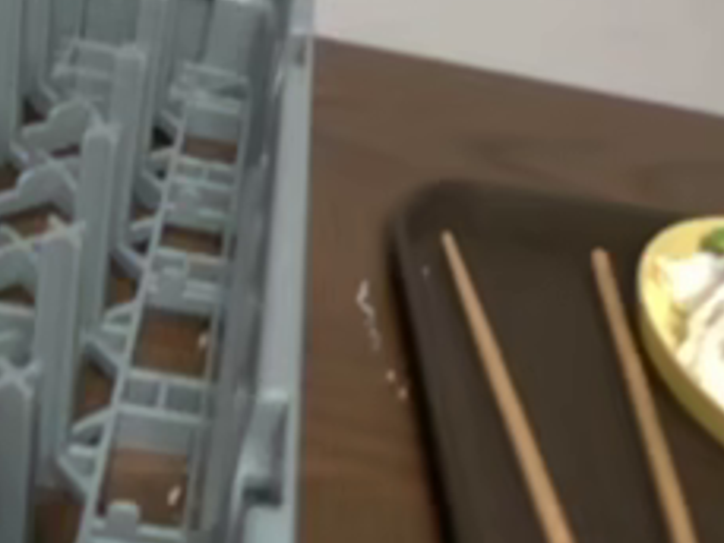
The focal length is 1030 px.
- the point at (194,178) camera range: 437 millimetres.
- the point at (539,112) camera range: 594 millimetres.
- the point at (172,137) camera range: 462 millimetres.
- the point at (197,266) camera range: 384 millimetres.
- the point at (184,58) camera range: 483 millimetres.
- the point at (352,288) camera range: 418 millimetres.
